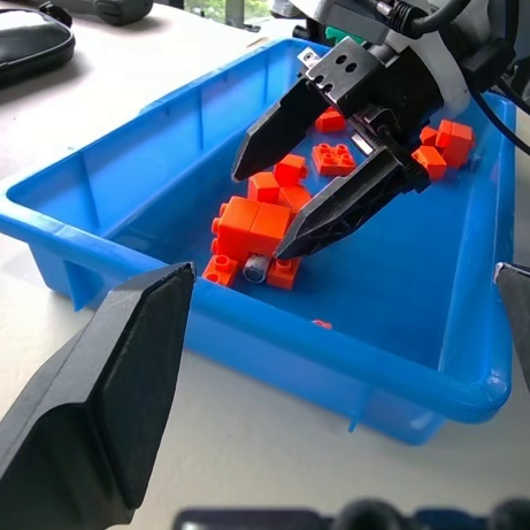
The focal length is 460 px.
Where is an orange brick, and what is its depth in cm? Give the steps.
Pixel: (282, 270)
Edges: (269, 268), (296, 275)
Span in the image = √((296 - 269)² + (275 - 268)²) = 28 px
Actual span ≈ 1.5 cm
Distance = focal length · actual span / span in the image = 460 · 1.5 / 28 = 24.6 cm
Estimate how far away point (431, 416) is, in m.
0.178
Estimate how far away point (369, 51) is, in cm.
22.7
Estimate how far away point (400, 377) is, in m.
0.160
